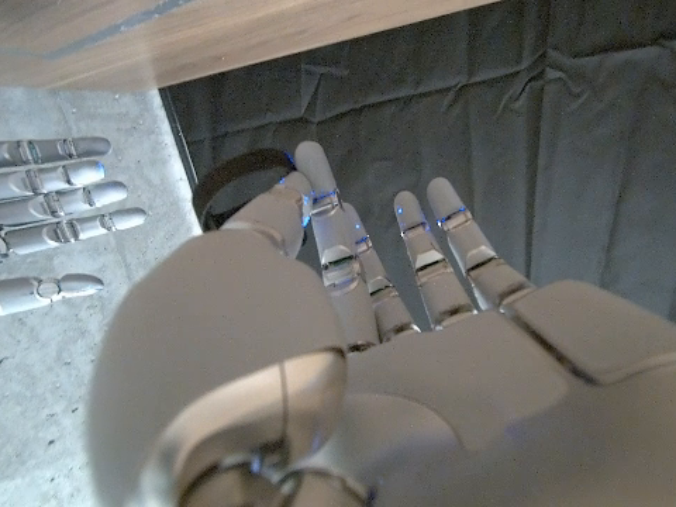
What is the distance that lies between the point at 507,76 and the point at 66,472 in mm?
1025

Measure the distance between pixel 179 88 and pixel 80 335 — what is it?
1.745 ft

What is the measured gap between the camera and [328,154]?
0.626 m

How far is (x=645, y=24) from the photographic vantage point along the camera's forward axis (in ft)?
1.165

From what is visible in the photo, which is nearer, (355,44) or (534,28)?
(534,28)

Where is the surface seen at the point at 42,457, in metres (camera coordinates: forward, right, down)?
(0.623, -0.547, 0.350)

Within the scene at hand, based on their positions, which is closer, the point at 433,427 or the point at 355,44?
the point at 433,427

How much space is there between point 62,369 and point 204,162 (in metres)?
0.485

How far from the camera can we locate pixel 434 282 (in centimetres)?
12.2

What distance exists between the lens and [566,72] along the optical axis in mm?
405

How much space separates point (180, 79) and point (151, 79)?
50mm

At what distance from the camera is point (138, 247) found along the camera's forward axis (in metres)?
0.757

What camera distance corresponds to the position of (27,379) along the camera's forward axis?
1.978 feet

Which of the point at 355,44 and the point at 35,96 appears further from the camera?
the point at 35,96

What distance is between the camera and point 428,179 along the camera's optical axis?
0.543m

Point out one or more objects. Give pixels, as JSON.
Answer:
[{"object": "strap", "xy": [234, 189]}]

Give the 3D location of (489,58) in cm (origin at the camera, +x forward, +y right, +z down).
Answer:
(44.6, 22.2, -26.1)

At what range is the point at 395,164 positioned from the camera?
565 mm
